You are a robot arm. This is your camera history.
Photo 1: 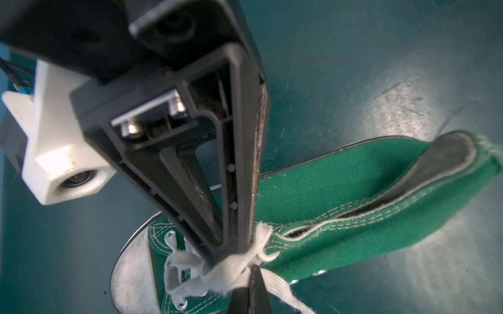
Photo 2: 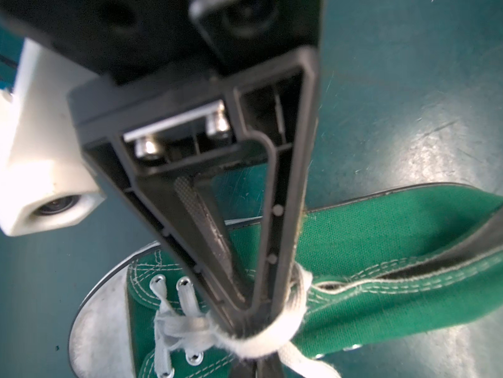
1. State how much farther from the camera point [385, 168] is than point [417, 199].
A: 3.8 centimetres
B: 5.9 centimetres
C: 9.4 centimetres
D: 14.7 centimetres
A: 3.8 centimetres
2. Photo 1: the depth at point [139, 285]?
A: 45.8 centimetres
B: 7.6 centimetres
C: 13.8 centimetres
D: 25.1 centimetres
C: 13.8 centimetres
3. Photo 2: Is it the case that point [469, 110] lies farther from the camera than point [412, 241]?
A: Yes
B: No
A: Yes
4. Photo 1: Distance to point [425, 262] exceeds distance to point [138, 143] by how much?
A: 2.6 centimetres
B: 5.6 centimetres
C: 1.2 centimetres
B: 5.6 centimetres
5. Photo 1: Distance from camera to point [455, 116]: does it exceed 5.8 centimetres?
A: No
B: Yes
B: Yes
